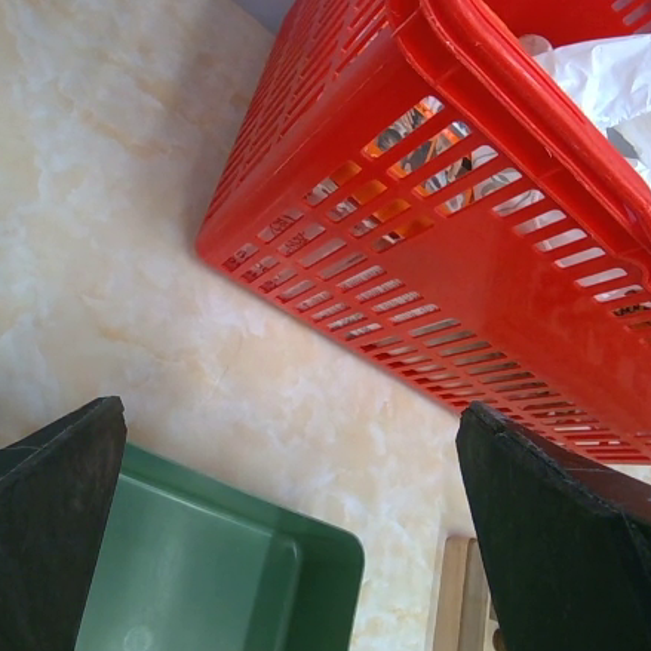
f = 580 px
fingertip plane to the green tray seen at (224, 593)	2.1 centimetres
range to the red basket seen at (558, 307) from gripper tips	21.1 centimetres
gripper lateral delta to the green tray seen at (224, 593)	3.5 centimetres to the left
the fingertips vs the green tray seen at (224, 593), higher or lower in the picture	higher
